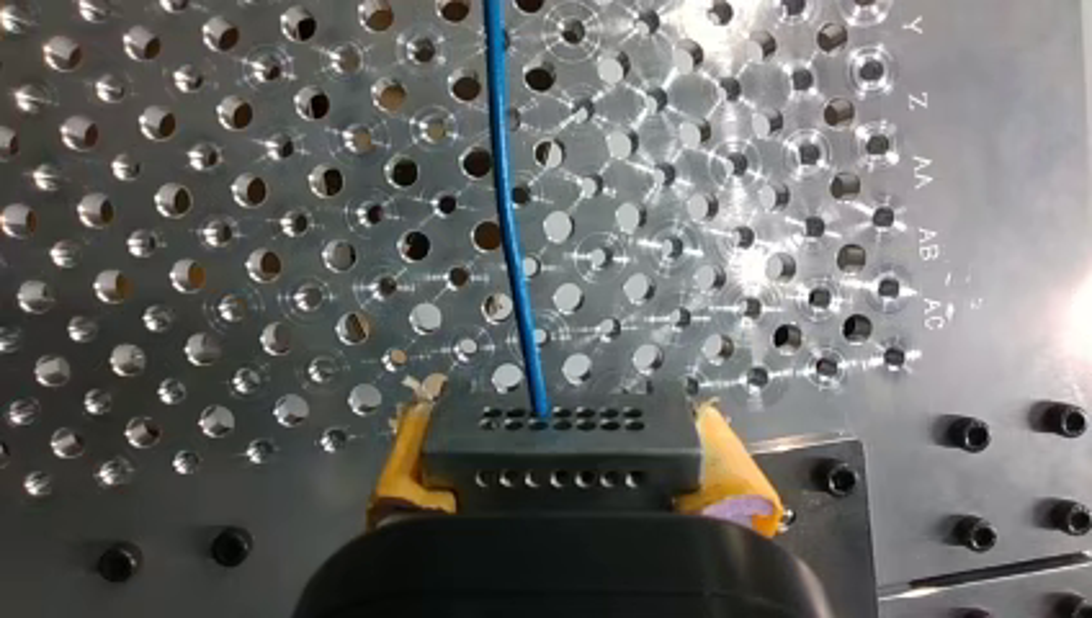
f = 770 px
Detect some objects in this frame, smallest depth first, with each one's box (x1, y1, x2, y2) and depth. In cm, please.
- black bolt: [95, 543, 142, 582]; 21.3 cm
- black bolt: [211, 528, 252, 569]; 21.5 cm
- black bolt: [816, 461, 860, 497]; 21.9 cm
- black bolt: [948, 417, 992, 453]; 22.3 cm
- black bolt: [1043, 404, 1087, 438]; 22.8 cm
- black bolt: [956, 515, 999, 554]; 23.0 cm

